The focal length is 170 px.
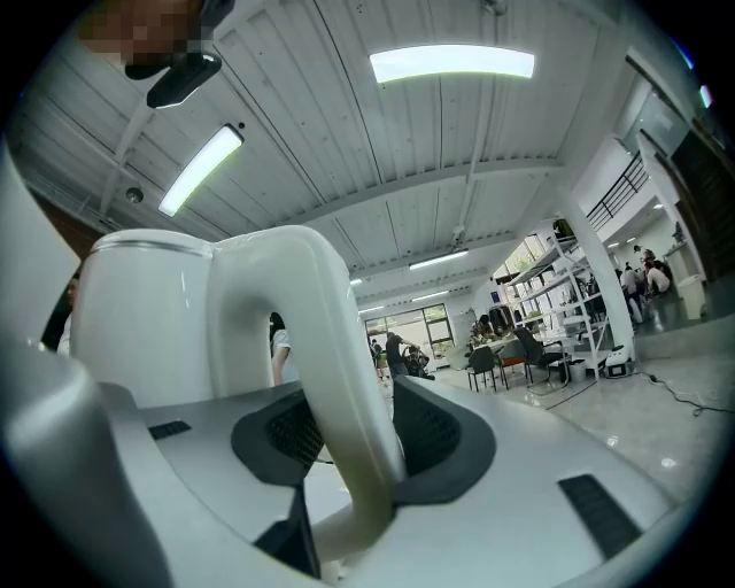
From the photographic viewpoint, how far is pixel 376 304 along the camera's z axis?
5037 mm

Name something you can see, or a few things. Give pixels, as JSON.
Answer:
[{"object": "shelving", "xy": [551, 311]}]

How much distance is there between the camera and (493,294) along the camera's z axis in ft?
15.698

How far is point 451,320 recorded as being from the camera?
16.753 feet

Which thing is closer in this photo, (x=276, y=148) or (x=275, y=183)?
(x=276, y=148)

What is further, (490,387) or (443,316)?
(443,316)

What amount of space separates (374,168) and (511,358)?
10.959ft

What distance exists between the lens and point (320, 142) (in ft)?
4.355

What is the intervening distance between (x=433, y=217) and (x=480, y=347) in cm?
223.6

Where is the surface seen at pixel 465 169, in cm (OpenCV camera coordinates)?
(118.2, -141.2, 159.1)

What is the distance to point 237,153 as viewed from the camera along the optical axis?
46.94 inches

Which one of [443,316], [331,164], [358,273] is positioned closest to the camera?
[331,164]

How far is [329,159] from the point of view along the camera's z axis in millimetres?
1500

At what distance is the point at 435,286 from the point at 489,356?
8.965ft

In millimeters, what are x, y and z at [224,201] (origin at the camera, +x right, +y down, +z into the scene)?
(-1678, -1097, 1643)

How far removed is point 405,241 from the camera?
306.9 centimetres

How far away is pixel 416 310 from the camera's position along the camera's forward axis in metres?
5.372

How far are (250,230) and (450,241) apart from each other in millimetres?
3535
